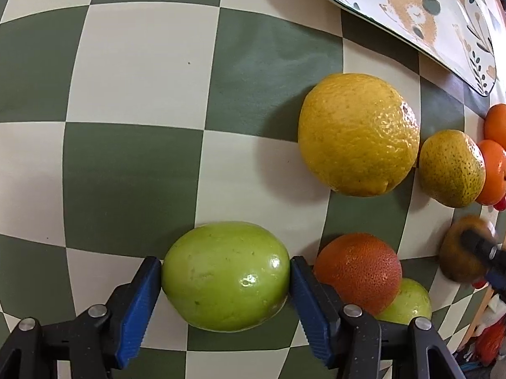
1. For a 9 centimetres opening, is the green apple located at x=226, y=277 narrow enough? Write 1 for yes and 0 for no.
1
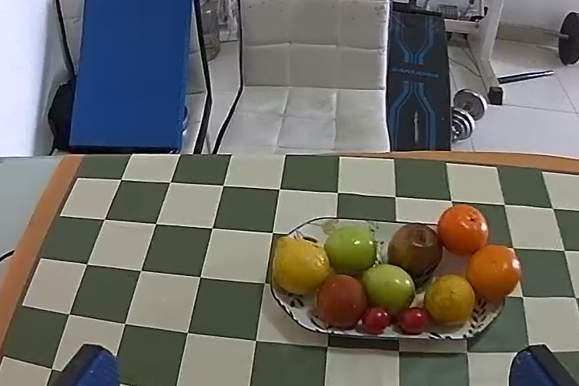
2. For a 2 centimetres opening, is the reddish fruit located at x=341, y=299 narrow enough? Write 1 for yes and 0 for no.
0
